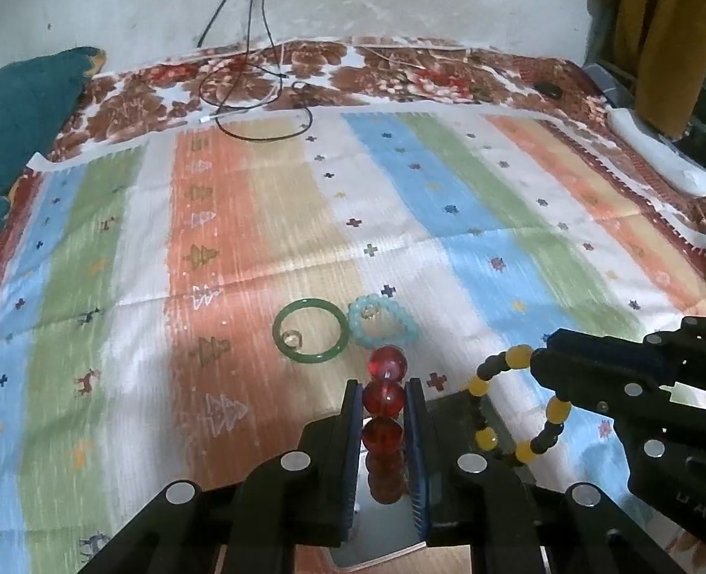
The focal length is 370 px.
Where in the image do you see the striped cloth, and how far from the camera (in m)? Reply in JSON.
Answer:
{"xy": [255, 217], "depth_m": 0.456}

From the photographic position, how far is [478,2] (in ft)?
2.787

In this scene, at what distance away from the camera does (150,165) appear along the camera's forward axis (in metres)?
0.527

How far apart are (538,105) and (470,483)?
3.583ft

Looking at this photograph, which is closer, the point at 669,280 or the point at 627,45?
the point at 669,280

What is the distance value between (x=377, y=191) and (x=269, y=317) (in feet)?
0.831

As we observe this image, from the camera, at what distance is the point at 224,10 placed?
28.79 inches

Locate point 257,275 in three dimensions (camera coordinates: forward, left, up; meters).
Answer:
(0.392, 0.102, 0.013)

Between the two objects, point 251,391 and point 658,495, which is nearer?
point 658,495

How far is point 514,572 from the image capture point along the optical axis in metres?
0.043

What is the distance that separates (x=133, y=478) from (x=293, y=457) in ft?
0.824

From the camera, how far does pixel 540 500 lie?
0.208 ft

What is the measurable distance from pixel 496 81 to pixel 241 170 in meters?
0.785

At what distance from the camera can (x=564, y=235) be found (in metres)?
0.492

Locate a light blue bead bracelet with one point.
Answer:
[407, 326]

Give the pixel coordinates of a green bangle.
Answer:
(277, 332)

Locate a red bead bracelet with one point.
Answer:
(383, 400)

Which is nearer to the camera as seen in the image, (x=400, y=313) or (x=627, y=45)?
(x=400, y=313)

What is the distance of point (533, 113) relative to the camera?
84.5cm

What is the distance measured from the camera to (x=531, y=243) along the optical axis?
46.6 centimetres

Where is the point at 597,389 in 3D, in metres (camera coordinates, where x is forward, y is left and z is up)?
(0.110, -0.087, -0.036)
